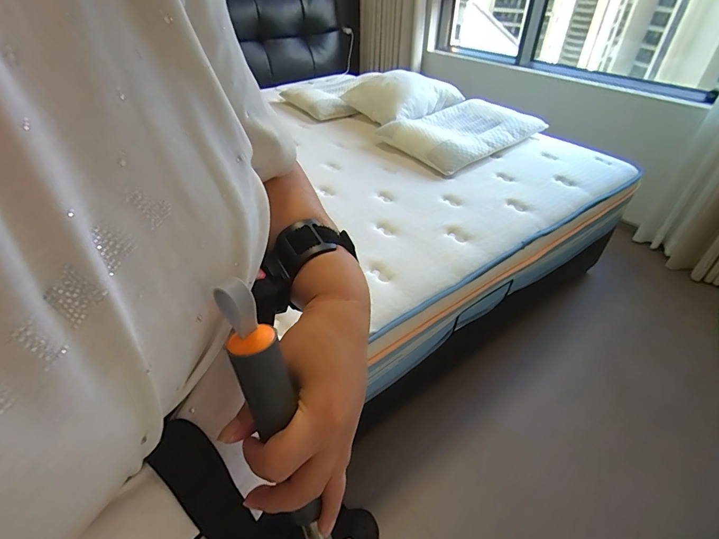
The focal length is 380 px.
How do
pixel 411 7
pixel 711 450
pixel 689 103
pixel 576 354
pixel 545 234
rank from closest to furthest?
1. pixel 545 234
2. pixel 711 450
3. pixel 576 354
4. pixel 689 103
5. pixel 411 7

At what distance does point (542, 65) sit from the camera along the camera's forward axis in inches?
88.73

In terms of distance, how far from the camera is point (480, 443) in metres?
1.37

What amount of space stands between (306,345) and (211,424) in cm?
8.7

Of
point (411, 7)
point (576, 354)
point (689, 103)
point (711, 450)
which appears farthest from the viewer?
point (411, 7)

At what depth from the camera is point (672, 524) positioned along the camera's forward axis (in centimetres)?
109.3

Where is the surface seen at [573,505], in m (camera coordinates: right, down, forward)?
(0.671, 0.741, 1.183)

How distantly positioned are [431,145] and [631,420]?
125.2 centimetres

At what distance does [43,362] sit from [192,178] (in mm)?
97

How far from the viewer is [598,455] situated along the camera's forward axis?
131.5 cm

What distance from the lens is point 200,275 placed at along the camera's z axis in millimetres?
189

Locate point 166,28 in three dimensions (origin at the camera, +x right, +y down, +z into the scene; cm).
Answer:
(-8.8, -11.0, 17.1)

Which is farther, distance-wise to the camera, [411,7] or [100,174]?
[411,7]

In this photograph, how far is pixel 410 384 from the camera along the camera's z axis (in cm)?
138.4

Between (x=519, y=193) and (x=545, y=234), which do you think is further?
(x=519, y=193)

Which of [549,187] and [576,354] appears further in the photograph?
[576,354]

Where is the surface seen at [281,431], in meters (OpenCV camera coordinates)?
(-0.043, 0.090, 0.208)

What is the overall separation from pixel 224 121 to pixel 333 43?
9.004 ft

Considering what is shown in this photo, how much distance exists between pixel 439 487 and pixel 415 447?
0.14 metres

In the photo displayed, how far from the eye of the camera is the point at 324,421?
0.21 m

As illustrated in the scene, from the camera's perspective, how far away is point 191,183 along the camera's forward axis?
7.23 inches

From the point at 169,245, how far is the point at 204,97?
0.255ft

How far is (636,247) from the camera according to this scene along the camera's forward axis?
196.1cm
